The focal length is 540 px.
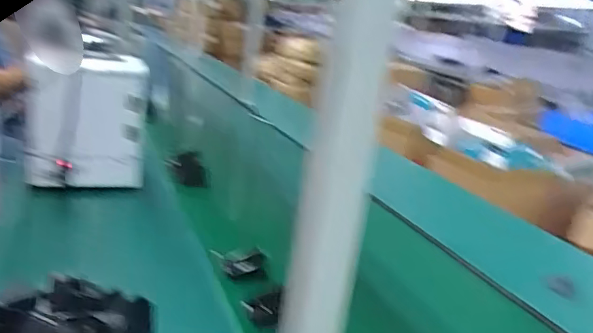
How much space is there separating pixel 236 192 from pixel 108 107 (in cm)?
118.3

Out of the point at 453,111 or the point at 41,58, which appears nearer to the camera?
the point at 41,58

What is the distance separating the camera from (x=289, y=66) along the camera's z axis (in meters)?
2.57

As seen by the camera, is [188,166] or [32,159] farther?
[188,166]

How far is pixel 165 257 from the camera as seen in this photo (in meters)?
1.00

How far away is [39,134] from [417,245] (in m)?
0.80

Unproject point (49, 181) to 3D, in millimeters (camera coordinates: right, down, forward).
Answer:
(-438, 26, 953)

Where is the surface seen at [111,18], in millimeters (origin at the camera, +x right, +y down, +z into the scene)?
(-763, -614, 2218)

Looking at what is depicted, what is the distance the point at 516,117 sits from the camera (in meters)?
2.44

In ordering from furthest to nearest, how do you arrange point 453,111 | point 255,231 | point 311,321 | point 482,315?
1. point 453,111
2. point 255,231
3. point 311,321
4. point 482,315

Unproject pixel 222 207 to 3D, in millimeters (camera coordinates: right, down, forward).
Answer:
(-293, 162, 2111)

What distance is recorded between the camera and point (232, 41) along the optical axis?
263.3 centimetres

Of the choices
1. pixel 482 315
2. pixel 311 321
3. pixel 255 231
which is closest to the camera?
pixel 482 315

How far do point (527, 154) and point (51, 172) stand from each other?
180.3 centimetres

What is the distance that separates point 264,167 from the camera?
1.96 metres

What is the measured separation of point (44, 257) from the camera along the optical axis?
0.96 m

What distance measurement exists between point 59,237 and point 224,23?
70.81 inches

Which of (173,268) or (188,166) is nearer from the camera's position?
(173,268)

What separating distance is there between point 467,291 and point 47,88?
2.763 ft

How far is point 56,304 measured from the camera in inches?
23.78

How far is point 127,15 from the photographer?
223.9 centimetres

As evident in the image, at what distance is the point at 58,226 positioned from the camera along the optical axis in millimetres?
969

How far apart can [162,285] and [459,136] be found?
1574mm
